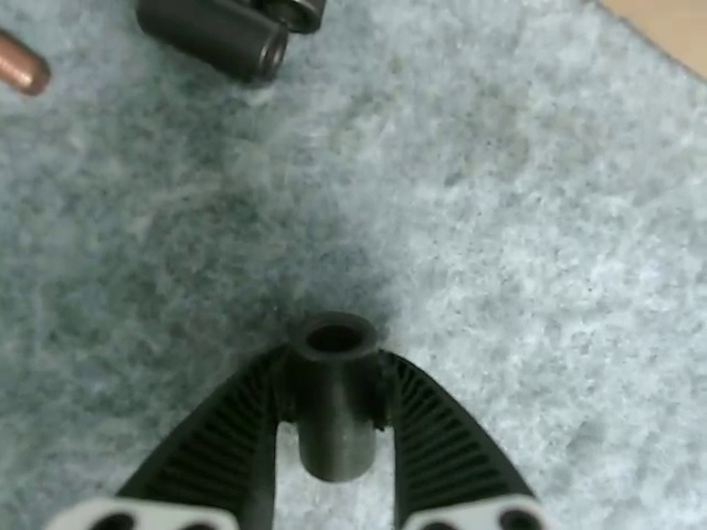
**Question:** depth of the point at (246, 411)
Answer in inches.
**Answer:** 3.9 in

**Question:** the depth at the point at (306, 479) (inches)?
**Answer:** 4.9 in

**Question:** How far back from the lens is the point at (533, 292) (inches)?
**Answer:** 5.4 in

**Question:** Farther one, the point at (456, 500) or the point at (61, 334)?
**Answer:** the point at (61, 334)

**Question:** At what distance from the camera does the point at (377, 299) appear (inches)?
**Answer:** 5.2 in

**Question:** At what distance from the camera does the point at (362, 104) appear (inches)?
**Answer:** 5.3 in

